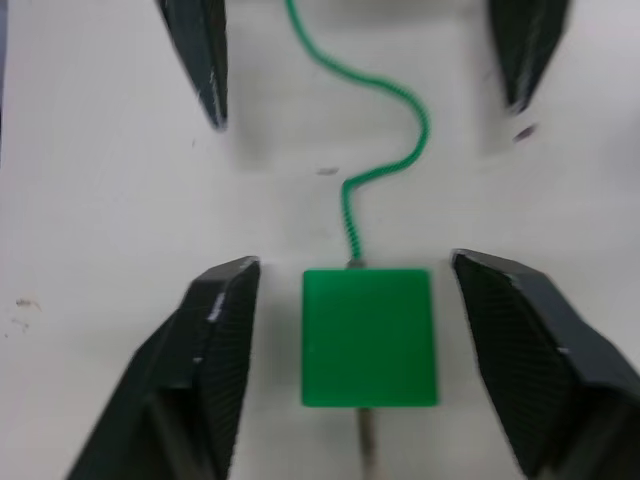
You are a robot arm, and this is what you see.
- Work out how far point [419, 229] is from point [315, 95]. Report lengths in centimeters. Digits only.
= 5.3
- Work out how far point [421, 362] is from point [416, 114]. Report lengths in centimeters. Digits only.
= 7.4
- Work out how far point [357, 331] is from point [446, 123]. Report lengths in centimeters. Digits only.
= 7.0
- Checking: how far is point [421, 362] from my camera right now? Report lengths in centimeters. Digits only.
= 8.6
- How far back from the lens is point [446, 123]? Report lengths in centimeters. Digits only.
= 11.8
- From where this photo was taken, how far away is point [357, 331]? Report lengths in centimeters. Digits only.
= 8.8
